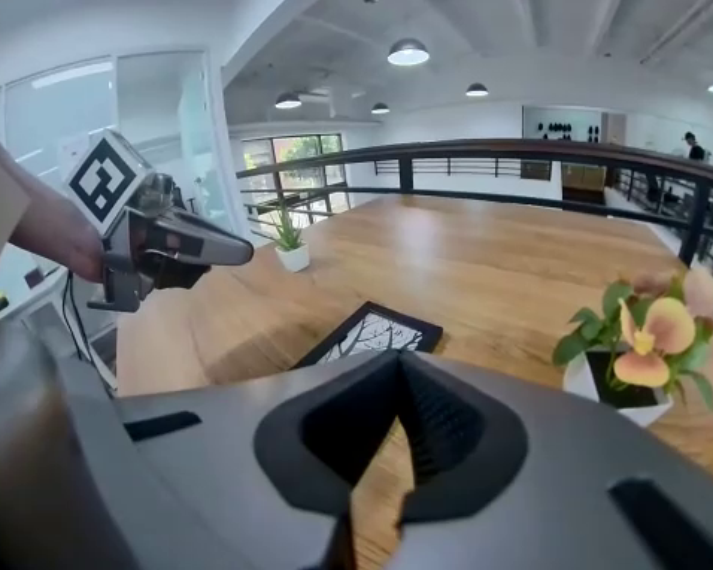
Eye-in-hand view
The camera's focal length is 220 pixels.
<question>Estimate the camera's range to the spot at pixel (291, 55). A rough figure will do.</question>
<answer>around 275 cm</answer>
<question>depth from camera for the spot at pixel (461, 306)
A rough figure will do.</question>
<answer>around 29 cm</answer>
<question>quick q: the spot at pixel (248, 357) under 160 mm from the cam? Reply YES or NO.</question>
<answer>NO</answer>
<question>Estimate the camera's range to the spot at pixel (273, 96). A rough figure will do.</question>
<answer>around 364 cm</answer>
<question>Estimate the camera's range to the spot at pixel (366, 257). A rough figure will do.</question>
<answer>around 45 cm</answer>
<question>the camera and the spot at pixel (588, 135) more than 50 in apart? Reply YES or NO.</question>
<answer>YES</answer>
